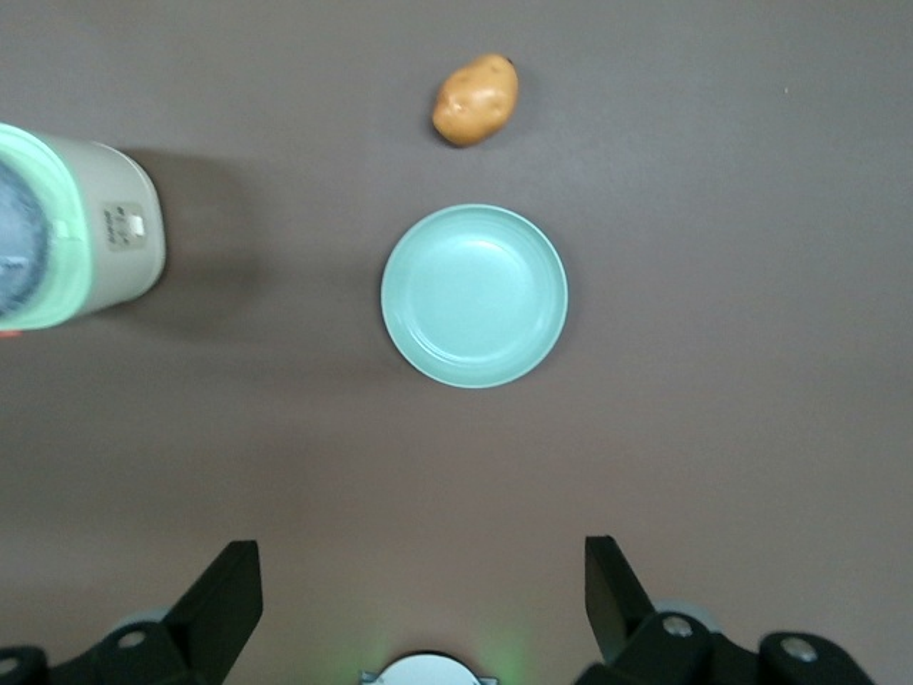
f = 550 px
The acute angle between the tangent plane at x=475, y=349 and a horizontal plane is 2°.
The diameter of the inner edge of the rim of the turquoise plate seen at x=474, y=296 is 7 in.
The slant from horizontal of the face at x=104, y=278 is 86°.
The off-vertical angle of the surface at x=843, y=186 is 90°.
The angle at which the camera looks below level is 76°.
